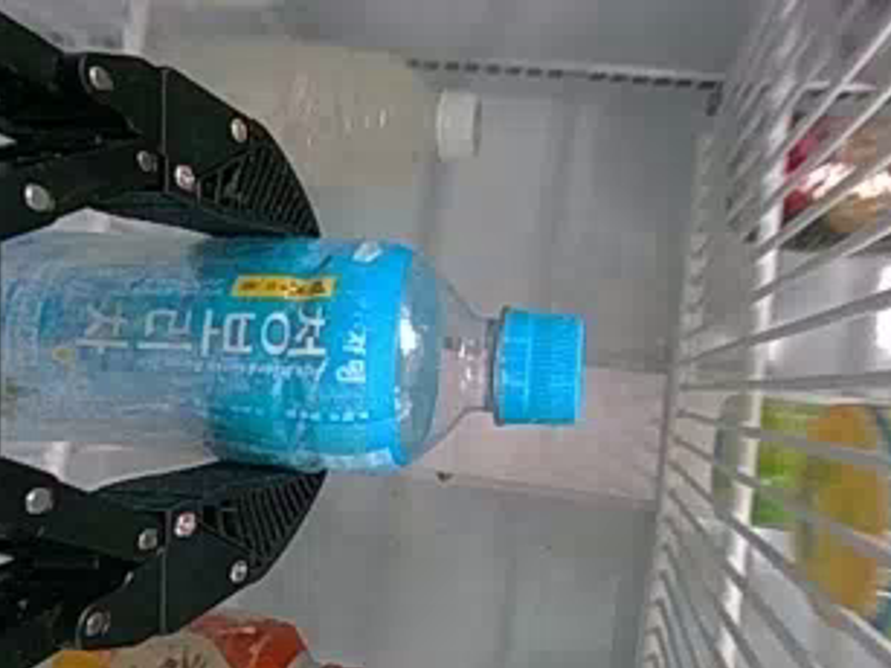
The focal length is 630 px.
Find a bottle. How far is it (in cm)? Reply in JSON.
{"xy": [291, 352], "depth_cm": 15.4}
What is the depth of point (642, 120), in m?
0.429
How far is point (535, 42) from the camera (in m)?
0.389
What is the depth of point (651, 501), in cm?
40.9
